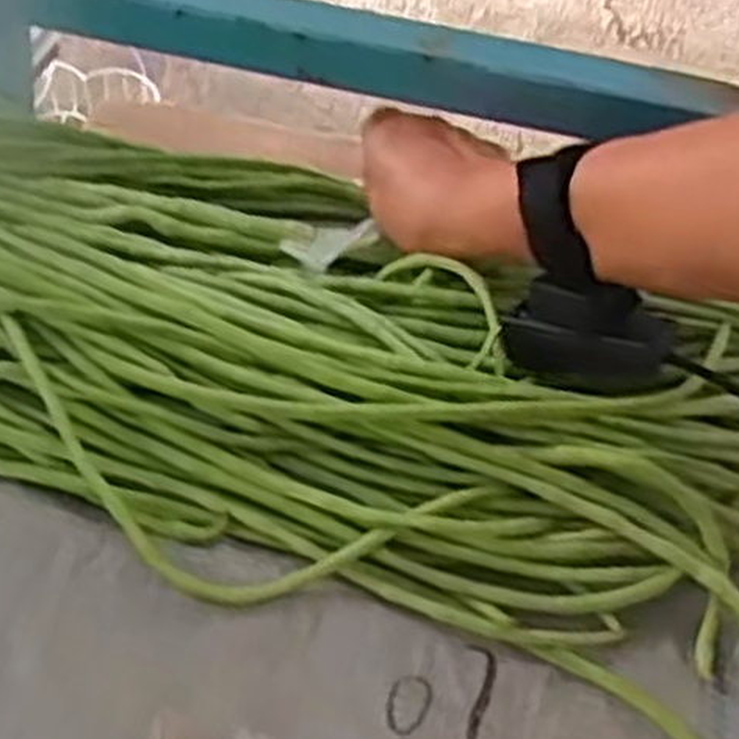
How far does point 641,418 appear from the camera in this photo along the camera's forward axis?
536mm

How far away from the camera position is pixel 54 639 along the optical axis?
1.515ft

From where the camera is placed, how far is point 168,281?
1.846 ft

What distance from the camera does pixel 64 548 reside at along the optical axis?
0.49 m

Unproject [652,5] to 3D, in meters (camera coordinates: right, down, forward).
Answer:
(0.458, -0.596, 1.951)

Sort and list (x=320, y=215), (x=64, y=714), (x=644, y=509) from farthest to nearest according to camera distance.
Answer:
(x=320, y=215)
(x=644, y=509)
(x=64, y=714)

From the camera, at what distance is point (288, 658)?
0.47 metres

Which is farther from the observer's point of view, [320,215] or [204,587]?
[320,215]

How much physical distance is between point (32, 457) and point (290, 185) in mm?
231

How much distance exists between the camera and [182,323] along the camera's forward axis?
1.721 feet

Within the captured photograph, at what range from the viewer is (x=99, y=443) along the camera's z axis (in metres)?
0.52

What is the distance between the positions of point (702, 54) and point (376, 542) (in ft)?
5.66

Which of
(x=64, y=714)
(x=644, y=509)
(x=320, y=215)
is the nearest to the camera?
(x=64, y=714)

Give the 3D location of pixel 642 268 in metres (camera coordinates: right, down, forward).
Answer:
(0.108, -0.041, 0.478)

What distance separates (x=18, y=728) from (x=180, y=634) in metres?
0.07

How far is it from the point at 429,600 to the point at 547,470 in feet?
0.24

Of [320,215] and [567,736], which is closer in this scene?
[567,736]

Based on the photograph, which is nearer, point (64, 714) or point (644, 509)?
point (64, 714)

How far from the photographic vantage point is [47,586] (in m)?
0.48

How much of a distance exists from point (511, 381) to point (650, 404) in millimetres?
62

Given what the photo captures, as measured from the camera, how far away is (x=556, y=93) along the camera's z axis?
1.909 ft

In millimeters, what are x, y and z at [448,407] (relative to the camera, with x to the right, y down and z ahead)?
(33, 16, 509)

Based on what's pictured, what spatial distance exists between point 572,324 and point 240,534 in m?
0.17
